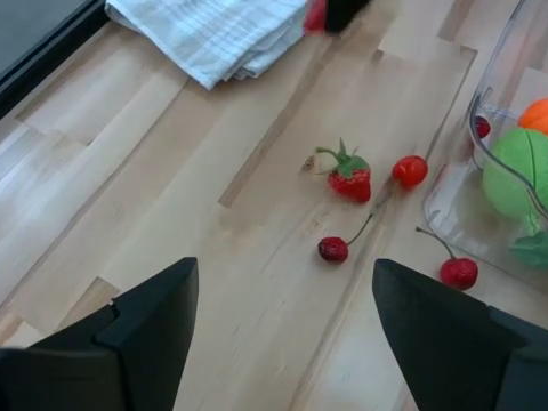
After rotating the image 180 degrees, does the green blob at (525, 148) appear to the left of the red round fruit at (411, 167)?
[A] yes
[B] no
[A] yes
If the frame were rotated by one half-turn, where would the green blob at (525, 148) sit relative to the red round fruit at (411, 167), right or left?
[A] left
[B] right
[A] left
